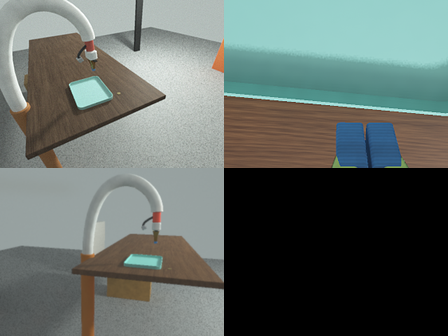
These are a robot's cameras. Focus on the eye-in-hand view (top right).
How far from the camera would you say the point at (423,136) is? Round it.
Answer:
24 cm
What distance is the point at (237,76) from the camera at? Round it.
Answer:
21 cm
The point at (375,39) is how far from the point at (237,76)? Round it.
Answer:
9 cm
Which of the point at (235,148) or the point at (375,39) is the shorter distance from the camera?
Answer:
the point at (375,39)
